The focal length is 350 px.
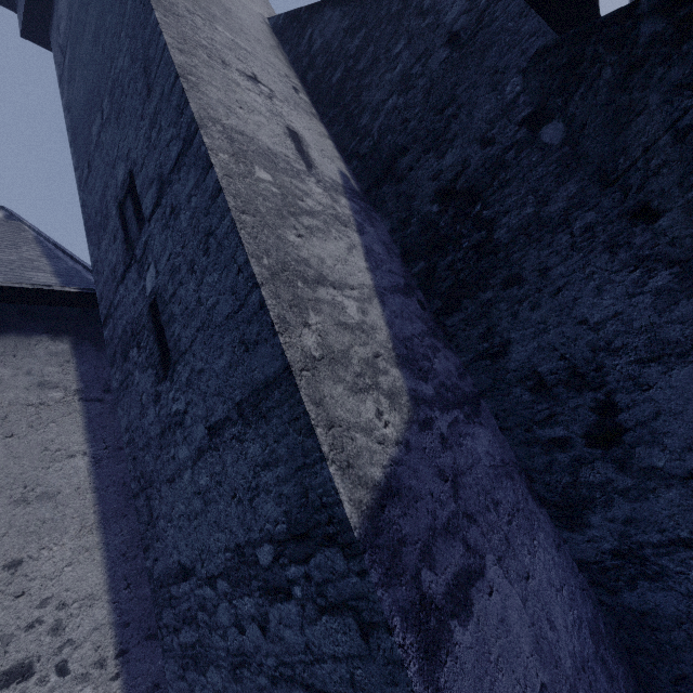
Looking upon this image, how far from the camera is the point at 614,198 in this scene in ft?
9.82

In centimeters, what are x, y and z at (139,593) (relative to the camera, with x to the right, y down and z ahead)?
(-260, 311, 435)

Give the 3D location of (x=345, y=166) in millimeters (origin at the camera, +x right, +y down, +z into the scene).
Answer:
(-8, -2547, 4895)

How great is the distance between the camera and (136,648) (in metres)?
4.10

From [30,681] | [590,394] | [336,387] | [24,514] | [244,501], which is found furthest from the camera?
[24,514]

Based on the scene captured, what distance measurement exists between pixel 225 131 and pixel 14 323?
4.32m

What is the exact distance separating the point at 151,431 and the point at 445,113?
487 cm

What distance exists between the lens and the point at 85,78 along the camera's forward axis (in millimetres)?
5340

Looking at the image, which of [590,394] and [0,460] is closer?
[590,394]

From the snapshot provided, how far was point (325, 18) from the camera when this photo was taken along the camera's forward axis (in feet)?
17.5

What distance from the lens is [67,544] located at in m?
4.16

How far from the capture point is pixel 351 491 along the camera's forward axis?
77.3 inches

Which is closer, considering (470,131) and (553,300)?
(553,300)

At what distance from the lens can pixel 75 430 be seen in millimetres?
4754

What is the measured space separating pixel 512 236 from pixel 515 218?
18 centimetres

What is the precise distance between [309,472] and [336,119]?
5213 millimetres

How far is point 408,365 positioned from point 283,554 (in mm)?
1764

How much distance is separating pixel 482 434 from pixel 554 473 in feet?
2.60

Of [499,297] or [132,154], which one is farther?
[132,154]

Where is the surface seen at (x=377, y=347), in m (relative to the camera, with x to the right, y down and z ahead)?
(0.26, 0.00, 2.94)

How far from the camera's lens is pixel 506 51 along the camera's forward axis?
11.7 feet

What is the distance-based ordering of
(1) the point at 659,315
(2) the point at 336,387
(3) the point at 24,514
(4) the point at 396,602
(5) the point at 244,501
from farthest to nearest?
(3) the point at 24,514 → (1) the point at 659,315 → (5) the point at 244,501 → (2) the point at 336,387 → (4) the point at 396,602

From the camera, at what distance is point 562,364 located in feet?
10.8
